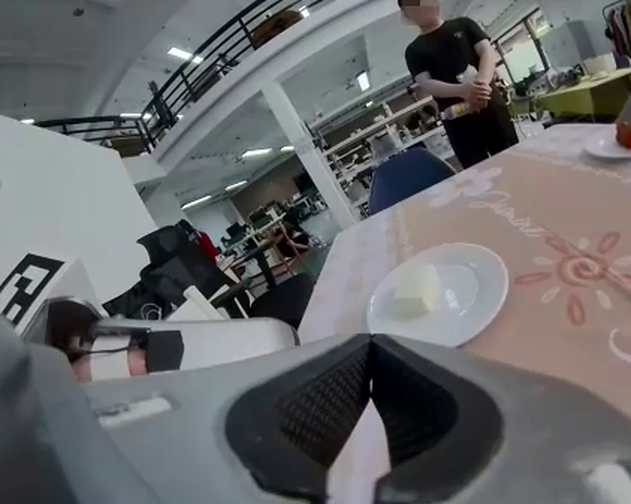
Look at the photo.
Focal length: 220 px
From the lens, the surface at (423, 133) is about 2.42m away.
The range from the camera to the surface at (488, 320) is 0.14m.
The distance from the surface at (207, 42) to the surface at (244, 301) is 3.68m.
